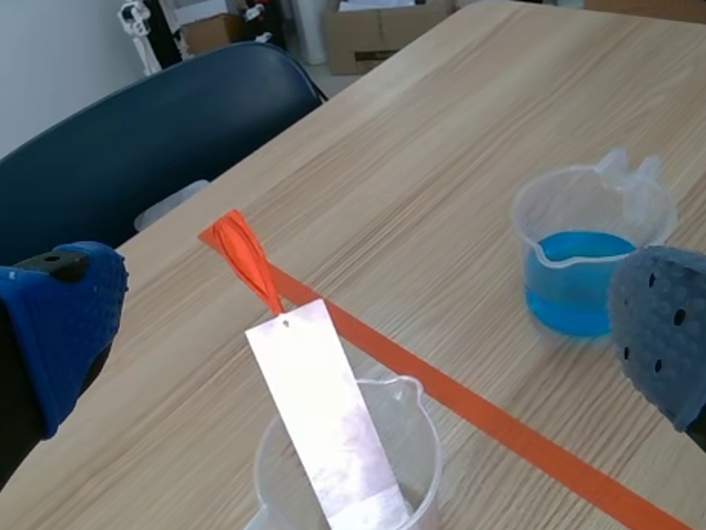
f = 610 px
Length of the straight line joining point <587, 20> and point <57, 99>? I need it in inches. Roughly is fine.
49
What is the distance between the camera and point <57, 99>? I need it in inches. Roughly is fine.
58
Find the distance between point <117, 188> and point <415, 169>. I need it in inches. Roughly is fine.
14
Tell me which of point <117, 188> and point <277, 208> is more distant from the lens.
point <117, 188>
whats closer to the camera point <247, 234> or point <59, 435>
point <247, 234>
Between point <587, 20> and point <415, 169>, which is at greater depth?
point <587, 20>
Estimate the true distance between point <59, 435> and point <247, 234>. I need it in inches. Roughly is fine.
11
